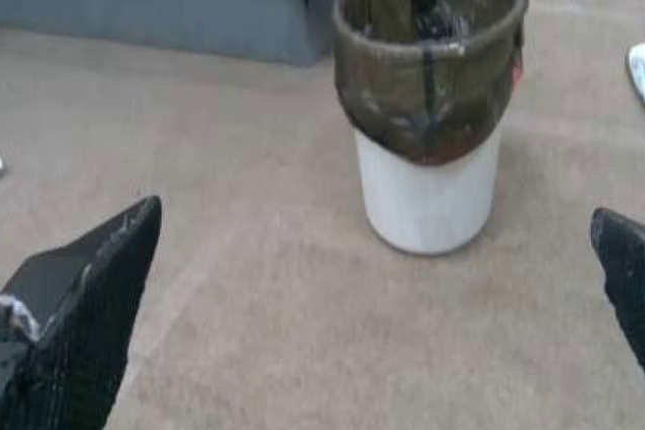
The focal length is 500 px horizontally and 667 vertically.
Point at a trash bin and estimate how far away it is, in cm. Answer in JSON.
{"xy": [426, 24], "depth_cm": 76.4}
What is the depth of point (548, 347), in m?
0.602
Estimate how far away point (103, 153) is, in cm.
102.5
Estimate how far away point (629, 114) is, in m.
0.874
